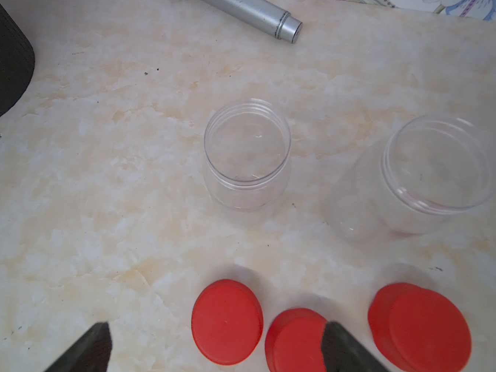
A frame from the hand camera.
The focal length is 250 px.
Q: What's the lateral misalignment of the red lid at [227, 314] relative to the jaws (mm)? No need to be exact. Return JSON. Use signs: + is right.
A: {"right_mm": 10}
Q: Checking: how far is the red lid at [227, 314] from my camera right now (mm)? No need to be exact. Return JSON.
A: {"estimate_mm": 231}
